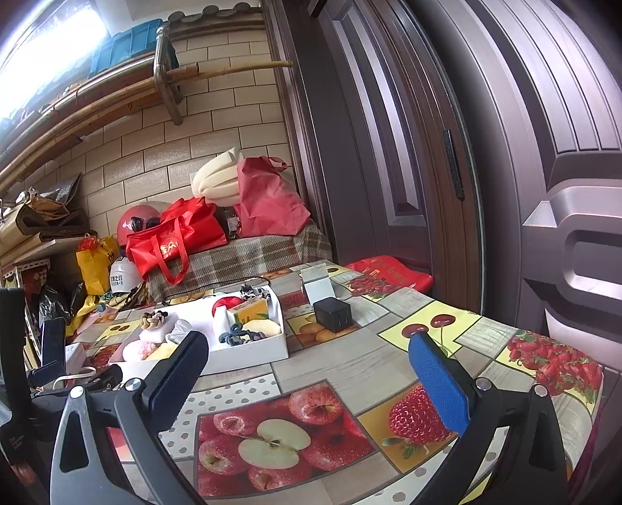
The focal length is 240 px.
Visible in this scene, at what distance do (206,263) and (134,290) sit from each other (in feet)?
1.22

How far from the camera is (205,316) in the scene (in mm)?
493

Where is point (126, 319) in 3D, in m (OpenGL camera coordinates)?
(-0.561, -0.172, -0.572)

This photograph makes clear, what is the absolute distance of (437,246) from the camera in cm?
47.1

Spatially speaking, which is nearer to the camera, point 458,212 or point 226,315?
point 226,315

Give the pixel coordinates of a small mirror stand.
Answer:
(319, 286)

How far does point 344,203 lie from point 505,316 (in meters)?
0.69

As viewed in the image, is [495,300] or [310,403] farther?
[495,300]

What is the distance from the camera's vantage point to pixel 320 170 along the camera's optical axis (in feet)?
2.98

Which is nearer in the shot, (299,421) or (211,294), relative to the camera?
(299,421)

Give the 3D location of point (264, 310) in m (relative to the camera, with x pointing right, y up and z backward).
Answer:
(-0.077, -0.082, -0.414)

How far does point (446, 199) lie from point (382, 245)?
0.50m

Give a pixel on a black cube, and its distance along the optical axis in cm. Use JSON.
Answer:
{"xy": [333, 319], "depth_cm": 35.9}

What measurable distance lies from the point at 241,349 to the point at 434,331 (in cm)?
25.8

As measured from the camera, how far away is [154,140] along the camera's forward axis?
946 mm

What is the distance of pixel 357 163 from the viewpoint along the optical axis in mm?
901

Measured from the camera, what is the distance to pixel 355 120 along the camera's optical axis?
841mm

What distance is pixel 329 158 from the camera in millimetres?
865

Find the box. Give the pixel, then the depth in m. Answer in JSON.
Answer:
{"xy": [249, 350], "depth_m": 0.294}

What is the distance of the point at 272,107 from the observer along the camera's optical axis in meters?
1.11
